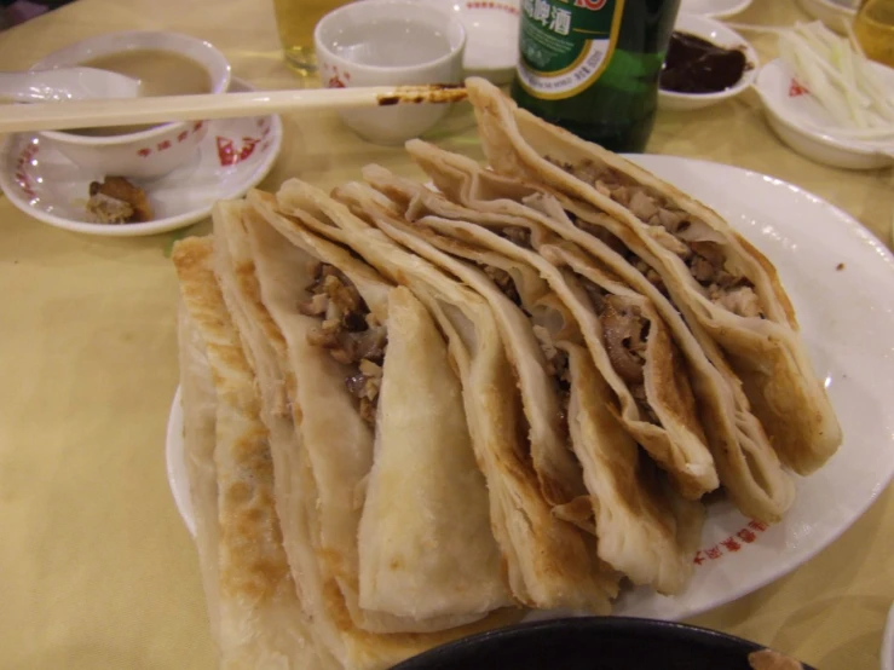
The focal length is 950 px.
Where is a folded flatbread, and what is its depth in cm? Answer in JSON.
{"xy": [301, 489], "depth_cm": 30.5}
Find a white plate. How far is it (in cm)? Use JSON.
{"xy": [720, 40], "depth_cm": 52.4}
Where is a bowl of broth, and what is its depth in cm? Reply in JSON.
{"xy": [155, 79], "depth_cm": 47.3}
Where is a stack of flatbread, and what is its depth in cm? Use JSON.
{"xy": [474, 394], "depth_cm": 29.0}
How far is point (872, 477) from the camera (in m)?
0.308
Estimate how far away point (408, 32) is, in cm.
50.3
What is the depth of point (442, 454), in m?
0.298
